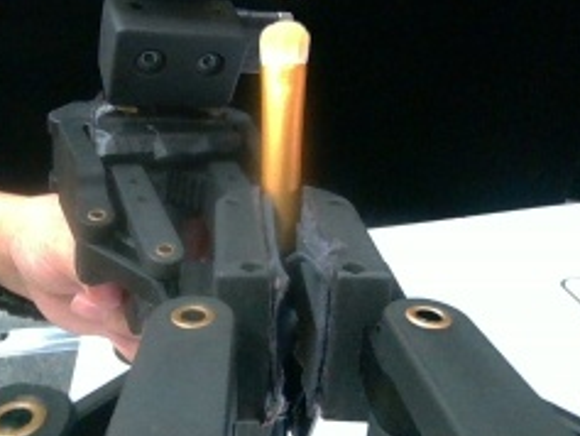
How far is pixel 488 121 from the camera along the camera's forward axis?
128.0 centimetres

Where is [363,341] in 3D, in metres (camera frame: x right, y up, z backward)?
(0.010, -0.018, -0.080)

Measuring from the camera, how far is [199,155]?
0.567 ft

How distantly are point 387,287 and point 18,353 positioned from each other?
1.497 meters

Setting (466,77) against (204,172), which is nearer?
(204,172)

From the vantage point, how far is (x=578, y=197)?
1476 mm

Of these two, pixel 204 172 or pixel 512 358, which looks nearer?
pixel 204 172

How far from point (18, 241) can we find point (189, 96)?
113 millimetres

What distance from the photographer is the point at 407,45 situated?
1125mm

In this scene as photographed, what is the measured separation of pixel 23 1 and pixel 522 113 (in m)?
1.095

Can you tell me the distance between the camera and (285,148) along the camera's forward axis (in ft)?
0.304

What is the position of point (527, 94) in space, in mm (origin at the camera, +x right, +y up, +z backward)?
(534, 282, -1276)

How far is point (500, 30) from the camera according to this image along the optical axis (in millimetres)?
1176

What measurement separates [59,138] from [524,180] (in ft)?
4.577

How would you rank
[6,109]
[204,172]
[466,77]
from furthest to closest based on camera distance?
1. [466,77]
2. [6,109]
3. [204,172]

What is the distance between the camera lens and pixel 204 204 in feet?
0.568

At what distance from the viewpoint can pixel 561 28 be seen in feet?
3.997

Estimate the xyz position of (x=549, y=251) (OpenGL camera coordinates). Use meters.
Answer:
(0.235, -0.030, -0.518)

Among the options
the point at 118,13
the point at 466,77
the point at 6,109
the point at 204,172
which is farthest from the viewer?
the point at 466,77

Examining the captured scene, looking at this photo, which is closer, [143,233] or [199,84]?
[143,233]

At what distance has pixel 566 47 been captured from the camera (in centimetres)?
124.7

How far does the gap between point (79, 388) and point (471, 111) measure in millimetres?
1098

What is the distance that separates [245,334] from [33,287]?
19.7 cm
